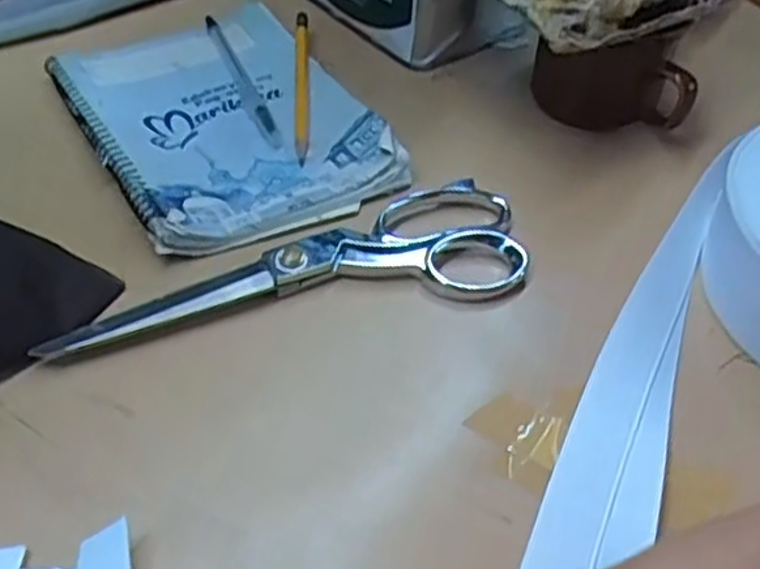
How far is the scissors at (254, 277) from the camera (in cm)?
40.8
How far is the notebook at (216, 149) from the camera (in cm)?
48.4
